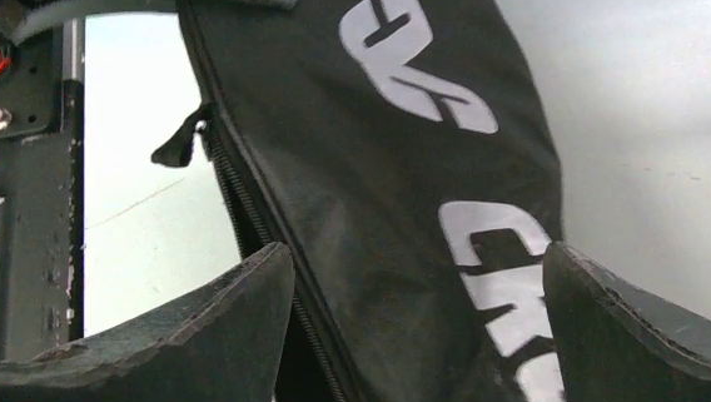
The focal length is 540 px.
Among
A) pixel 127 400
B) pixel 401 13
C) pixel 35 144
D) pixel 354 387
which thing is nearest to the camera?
pixel 127 400

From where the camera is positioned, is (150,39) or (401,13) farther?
(150,39)

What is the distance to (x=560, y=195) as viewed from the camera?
0.302 m

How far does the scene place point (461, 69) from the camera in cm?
31.1

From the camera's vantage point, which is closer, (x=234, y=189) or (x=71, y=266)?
(x=234, y=189)

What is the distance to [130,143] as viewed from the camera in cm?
41.0

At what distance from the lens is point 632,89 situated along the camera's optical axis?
357 millimetres

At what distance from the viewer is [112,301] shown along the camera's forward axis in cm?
38.2

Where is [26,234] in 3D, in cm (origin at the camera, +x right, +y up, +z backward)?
(-22.7, -2.3, -40.2)

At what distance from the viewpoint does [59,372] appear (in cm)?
6.9

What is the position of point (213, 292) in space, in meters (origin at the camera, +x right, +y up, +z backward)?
(-0.027, -0.018, -0.110)

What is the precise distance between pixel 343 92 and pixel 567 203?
0.175 m

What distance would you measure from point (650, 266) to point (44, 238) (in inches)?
16.14

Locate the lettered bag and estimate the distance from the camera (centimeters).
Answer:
[421, 163], 27.1 centimeters

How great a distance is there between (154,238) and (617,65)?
346 millimetres

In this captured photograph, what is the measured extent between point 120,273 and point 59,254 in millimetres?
47

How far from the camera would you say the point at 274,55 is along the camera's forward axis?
0.830ft

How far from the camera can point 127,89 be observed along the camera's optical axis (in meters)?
0.423
